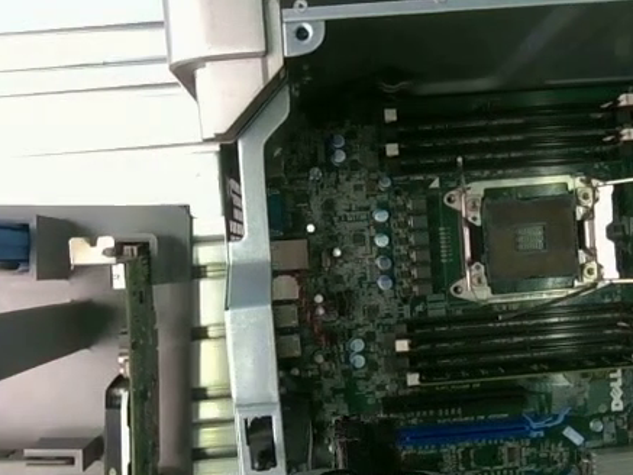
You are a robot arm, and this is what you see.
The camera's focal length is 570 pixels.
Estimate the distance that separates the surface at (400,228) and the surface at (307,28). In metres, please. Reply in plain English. The estimated distance from the surface at (307,28) to the surface at (400,228) is 0.168 m.
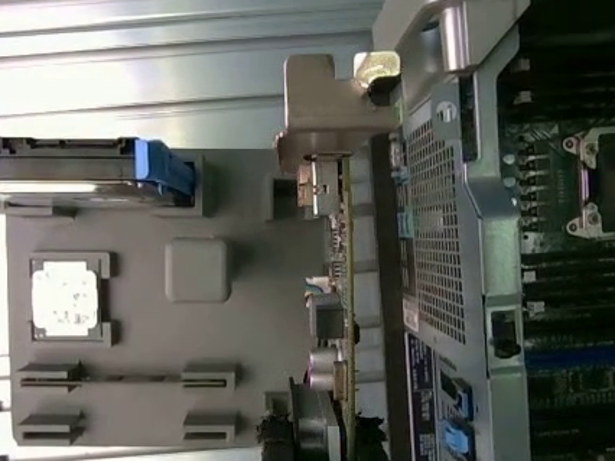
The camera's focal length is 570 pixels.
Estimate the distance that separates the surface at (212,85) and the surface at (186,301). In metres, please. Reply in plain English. The estimated distance from the surface at (186,301) to the surface at (212,85) is 0.196 m.
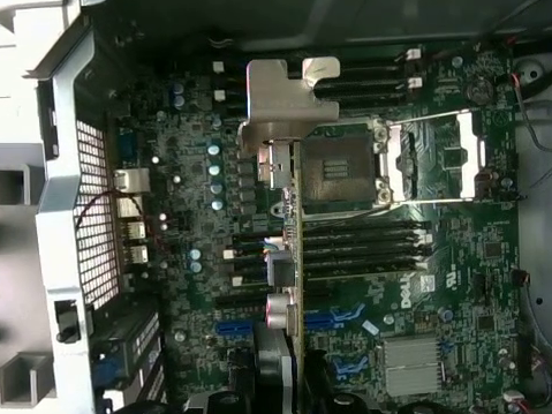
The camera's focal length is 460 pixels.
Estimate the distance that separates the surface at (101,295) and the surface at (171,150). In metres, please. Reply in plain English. The estimated distance from the surface at (171,150) to the surface at (101,295) is 0.125 m.
